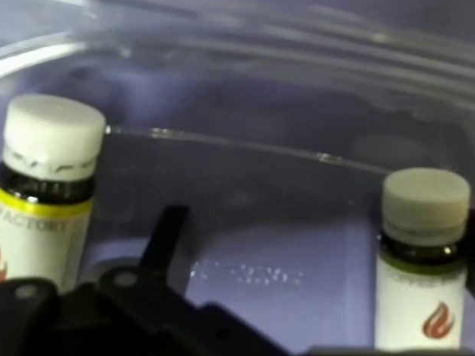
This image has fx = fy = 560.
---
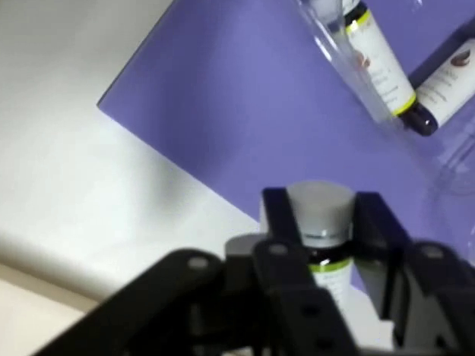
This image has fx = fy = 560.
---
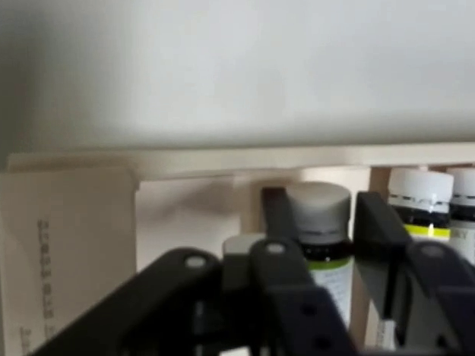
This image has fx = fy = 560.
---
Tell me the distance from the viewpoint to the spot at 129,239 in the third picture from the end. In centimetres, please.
15.9 centimeters from the camera.
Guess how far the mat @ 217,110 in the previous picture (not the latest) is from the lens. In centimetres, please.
Looks like 28.1 centimeters.
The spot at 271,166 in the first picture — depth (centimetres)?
Roughly 15.7 centimeters from the viewpoint.
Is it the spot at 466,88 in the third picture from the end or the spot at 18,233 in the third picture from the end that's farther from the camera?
the spot at 466,88 in the third picture from the end
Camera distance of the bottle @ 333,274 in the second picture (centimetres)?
It's roughly 16.4 centimeters from the lens.
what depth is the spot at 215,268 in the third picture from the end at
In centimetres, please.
Its depth is about 16.7 centimeters.
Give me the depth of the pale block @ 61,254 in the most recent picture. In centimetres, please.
I'd estimate 16.2 centimeters.
